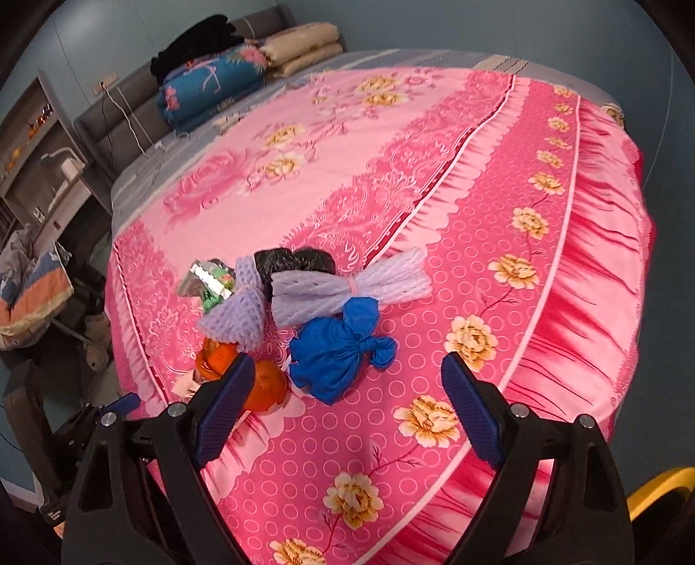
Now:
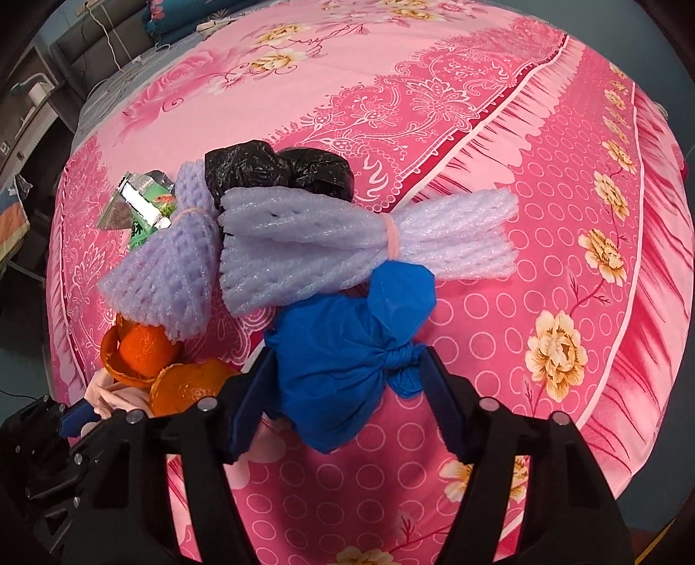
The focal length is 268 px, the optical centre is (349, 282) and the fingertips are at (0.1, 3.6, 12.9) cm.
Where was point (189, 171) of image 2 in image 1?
[243, 263]
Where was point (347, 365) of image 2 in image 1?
[338, 350]
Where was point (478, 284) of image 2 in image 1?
[411, 307]
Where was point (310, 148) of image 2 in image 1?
[311, 248]
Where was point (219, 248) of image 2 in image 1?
[266, 304]
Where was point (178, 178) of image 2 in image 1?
[236, 267]
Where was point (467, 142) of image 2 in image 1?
[409, 220]
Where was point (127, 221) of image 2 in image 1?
[197, 291]
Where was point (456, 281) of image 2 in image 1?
[396, 307]
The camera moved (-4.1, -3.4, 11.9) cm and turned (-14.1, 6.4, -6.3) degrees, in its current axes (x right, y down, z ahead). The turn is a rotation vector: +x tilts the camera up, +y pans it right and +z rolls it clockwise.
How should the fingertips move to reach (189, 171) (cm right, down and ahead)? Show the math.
In image 1: (243, 263)
Lens distortion: too large to triangulate
Depth ≈ 14.0 cm
Right of the camera ≈ -10.3 cm
Down from the camera ≈ -7.2 cm
From the fingertips = (right, down, depth) − fingertips = (-10.3, -7.2, 14.0) − (0.1, 3.6, 12.9) = (-10.4, -10.8, 1.1) cm
If I closed now, would that point be between the fingertips? no
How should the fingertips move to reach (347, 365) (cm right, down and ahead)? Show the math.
In image 1: (338, 350)
Lens distortion: small
Corrected for the turn = (338, 350) rotated by (14.1, -6.4, 6.3) degrees = (305, 280)
Disparity in y = 280 − 365 = -85 px
Pixels from centre = 280 − 282 = -2 px
Depth = (focal length × move down − pixels from centre × move ahead) ÷ disparity = (268 × (-3.4) − (-2) × 11.9) ÷ (-85) = (-911.2 − (-23.8)) ÷ (-85) = -887.4 ÷ (-85) = 10.4 cm
Right of the camera = (x − centre x) × depth ÷ focal length = (347 − 349) × 10.4 ÷ 268 = -0.1 cm
Down from the camera = (y − centre y) × depth ÷ focal length = (365 − 282) × 10.4 ÷ 268 = 3.2 cm
From the fingertips = (right, down, depth) − fingertips = (-0.1, 3.2, 10.4) − (0.1, 3.6, 12.9) = (-0.2, -0.4, -2.5) cm
If I closed now, would that point be between the fingertips? yes
